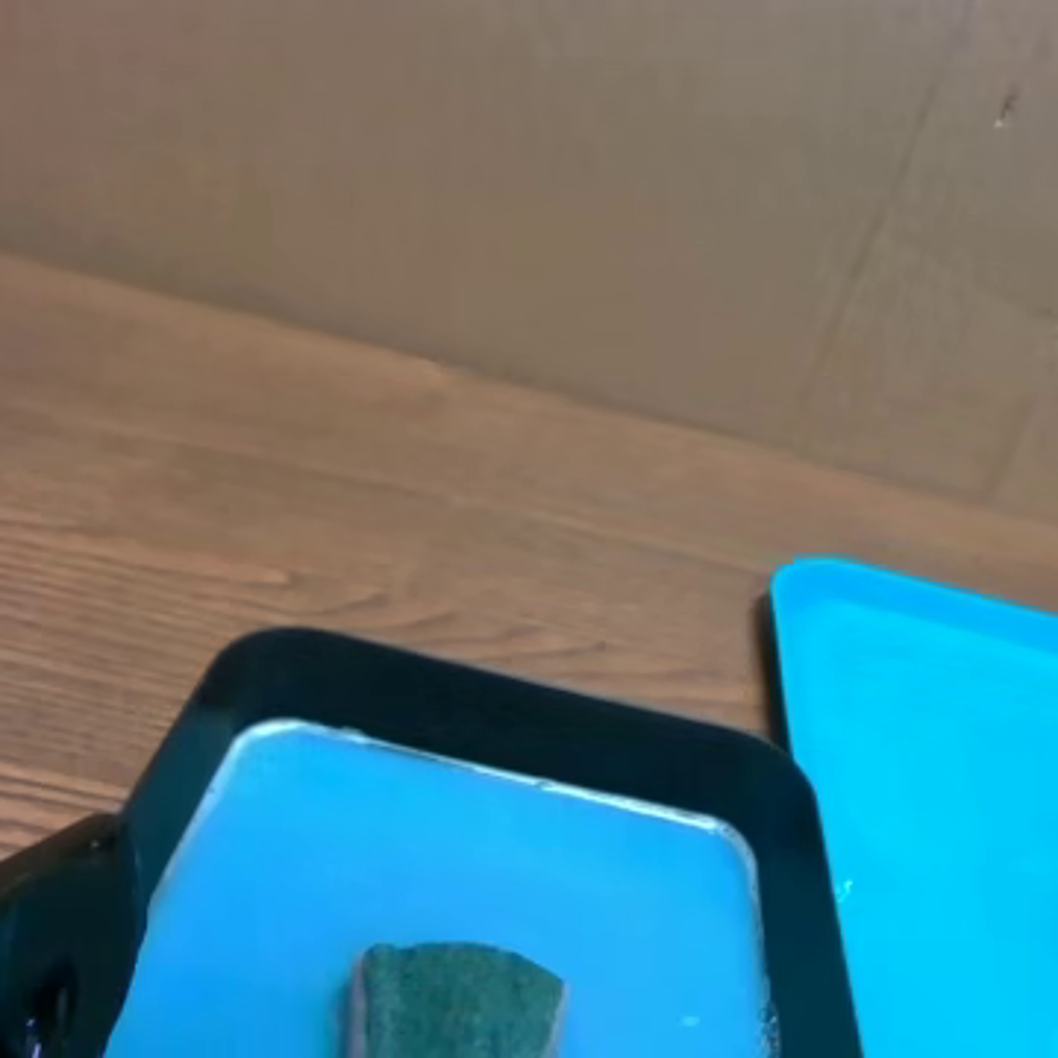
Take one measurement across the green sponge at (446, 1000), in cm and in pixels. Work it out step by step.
Physical size ≈ 5.2 cm
Edges: (348, 1000), (565, 1000)
Apparent size = 565 − 348 = 217 px
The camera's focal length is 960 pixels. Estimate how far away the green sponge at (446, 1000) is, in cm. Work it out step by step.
Distance = focal length × physical size ÷ apparent size = 960 × 5.2 ÷ 217 = 23.0 cm
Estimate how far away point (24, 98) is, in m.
0.547
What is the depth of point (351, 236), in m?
0.582
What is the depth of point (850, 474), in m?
0.633
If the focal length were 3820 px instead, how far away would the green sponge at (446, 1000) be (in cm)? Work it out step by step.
Distance = focal length × physical size ÷ apparent size = 3820 × 5.2 ÷ 217 = 91.5 cm
